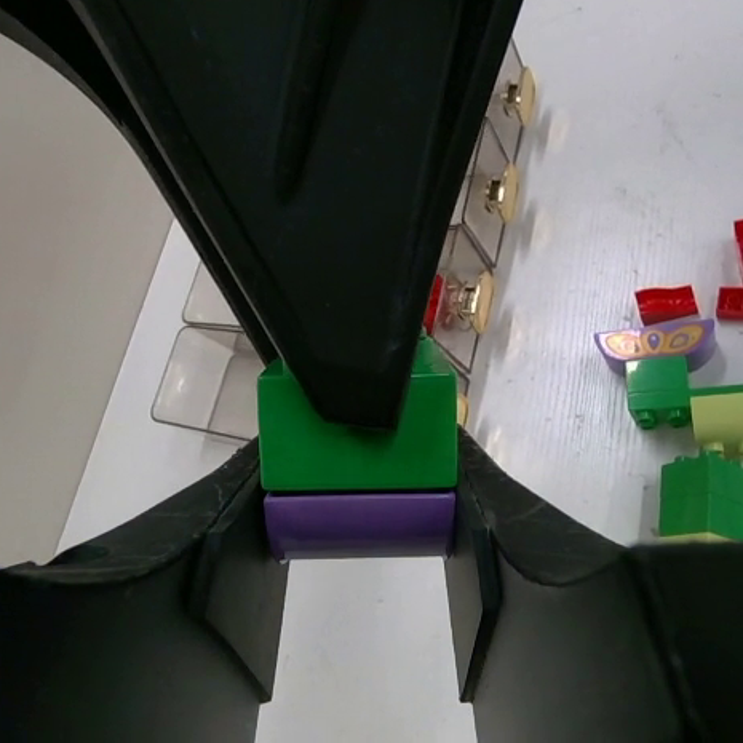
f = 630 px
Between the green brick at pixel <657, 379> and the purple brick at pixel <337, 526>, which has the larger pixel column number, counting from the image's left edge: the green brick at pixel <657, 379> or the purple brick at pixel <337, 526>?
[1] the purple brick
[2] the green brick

2

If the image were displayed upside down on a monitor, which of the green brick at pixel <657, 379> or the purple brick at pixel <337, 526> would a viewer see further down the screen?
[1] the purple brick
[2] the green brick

2

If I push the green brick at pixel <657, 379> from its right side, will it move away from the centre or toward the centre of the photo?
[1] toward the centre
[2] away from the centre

1

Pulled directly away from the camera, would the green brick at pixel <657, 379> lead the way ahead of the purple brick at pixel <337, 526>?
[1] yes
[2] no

1

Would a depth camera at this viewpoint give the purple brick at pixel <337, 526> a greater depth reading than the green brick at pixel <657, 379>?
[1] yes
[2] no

2

